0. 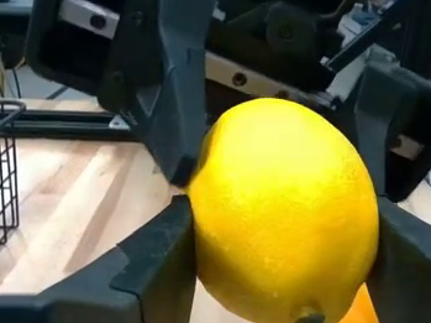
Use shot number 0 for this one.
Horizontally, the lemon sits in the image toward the right.
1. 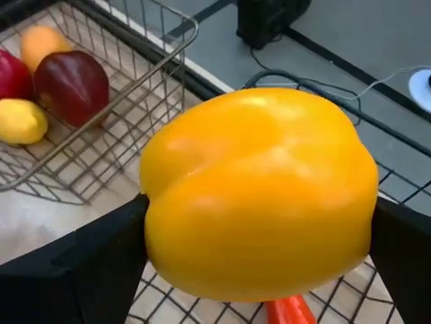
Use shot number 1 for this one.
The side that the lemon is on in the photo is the left.
